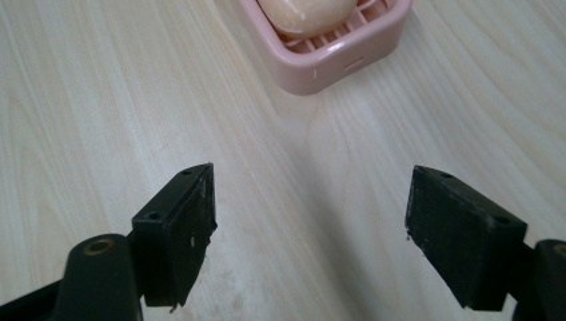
### I'm trying to figure out if the spot at (272,82) or the spot at (351,47) is closer to the camera. Which?
the spot at (351,47)

### Distance of the spot at (299,306) from camera < 30 cm? Reply YES or NO.
YES

### Tell me the distance from the viewpoint to the spot at (236,145).
approximately 18.1 cm

### Using depth, how far is the spot at (503,169) from the spot at (55,178)?
approximately 27.4 cm

### depth of the spot at (503,169)
approximately 16.3 cm

### The spot at (55,178) is how far from the camera?
approximately 18.8 cm

### need distance the spot at (351,47) to the spot at (299,306)
approximately 14.3 cm

